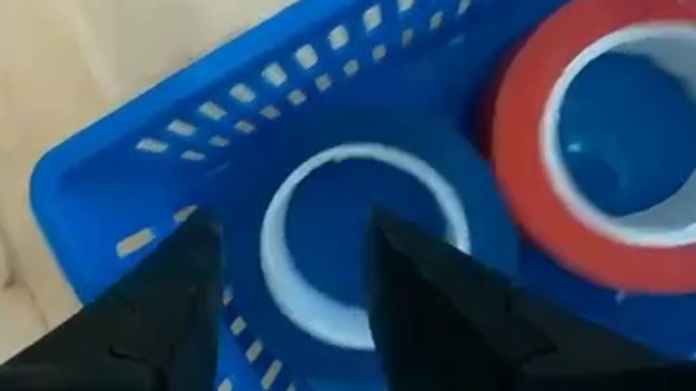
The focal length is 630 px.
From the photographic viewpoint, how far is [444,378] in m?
0.08

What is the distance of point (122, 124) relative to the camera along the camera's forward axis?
0.10 metres

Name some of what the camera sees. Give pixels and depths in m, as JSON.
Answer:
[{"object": "red tape roll", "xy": [635, 259], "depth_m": 0.140}, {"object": "blue tape roll", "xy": [481, 232], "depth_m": 0.145}]

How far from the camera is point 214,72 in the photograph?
0.326 ft

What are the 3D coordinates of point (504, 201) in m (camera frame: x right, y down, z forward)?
(0.032, 0.001, 0.141)

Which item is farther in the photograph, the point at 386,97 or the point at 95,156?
the point at 386,97

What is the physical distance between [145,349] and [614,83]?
0.427ft

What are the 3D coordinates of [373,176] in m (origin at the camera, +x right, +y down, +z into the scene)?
(0.005, -0.005, 0.154)

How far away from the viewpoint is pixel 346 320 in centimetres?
15.7

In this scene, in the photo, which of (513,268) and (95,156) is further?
(513,268)

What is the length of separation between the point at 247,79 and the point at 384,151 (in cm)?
4.7

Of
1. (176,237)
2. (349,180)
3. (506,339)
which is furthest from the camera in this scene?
(349,180)

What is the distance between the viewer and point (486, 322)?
0.07m

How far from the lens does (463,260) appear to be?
0.09m

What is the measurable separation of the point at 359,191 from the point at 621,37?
0.06 metres

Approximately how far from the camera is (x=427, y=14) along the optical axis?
0.13 m

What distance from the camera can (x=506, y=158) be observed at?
136mm

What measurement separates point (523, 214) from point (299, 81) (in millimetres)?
54
